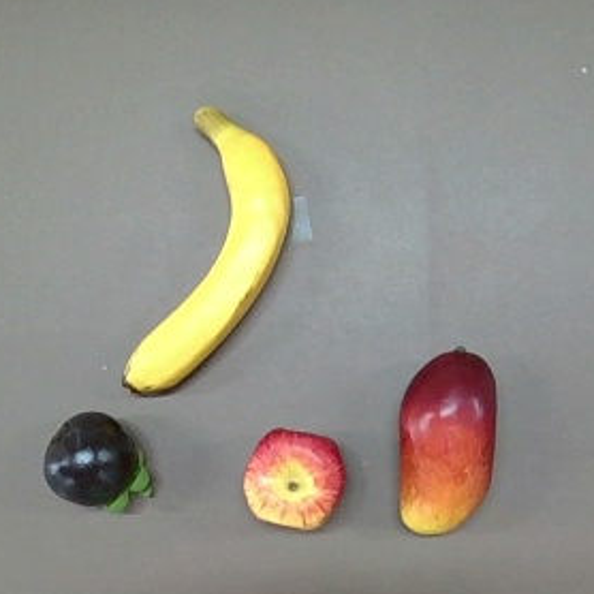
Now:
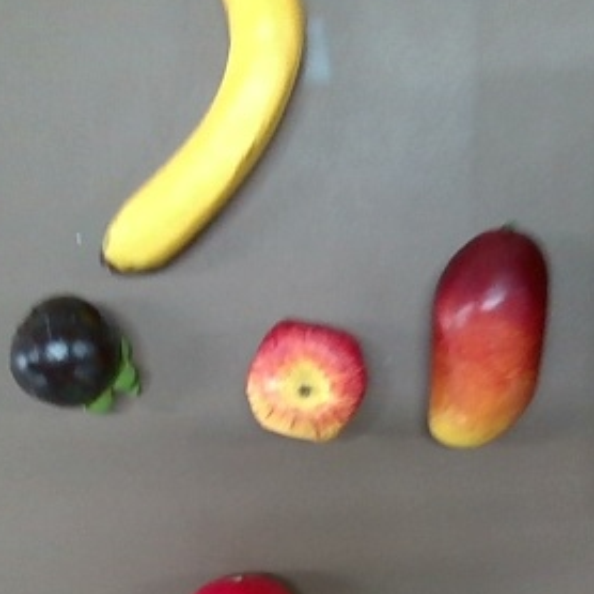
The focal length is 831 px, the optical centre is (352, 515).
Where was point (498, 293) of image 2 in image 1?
[453, 402]
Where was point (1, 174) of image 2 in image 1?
[43, 316]
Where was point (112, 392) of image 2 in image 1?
[129, 493]
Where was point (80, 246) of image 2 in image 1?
[105, 373]
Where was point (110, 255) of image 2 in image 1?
[130, 379]
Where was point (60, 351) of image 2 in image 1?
[87, 457]
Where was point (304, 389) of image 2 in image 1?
[292, 485]
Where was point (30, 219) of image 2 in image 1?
[65, 351]
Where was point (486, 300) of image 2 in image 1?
[443, 408]
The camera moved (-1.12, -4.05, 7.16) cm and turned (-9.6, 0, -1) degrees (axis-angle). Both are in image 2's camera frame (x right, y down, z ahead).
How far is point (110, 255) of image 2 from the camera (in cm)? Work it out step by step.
Match in image 1: (130, 379)
Lens distortion: small
Corrected for the turn = (130, 379) rotated by (9.6, 0, 1) degrees = (124, 226)
Shift in y = 226 − 255 = -29 px
Pixels from centre = 226 − 515 = -289 px
Depth = (focal length × move down − pixels from centre × move ahead) / shift = (831 × (-4.05) − (-289) × 7.16) / (-29) = (-3365.55 − (-2069.24)) / (-29) = -1296.31 / (-29) = 44.7 cm
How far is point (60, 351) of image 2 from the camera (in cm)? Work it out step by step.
Match in image 1: (87, 457)
Lens distortion: small
Corrected for the turn = (87, 457) rotated by (9.6, 0, 1) degrees = (82, 309)
Shift in y = 309 − 351 = -42 px
Pixels from centre = 309 − 515 = -206 px
Depth = (focal length × move down − pixels from centre × move ahead) / shift = (831 × (-4.05) − (-206) × 7.16) / (-42) = (-3365.55 − (-1474.96)) / (-42) = -1890.59 / (-42) = 45.0 cm
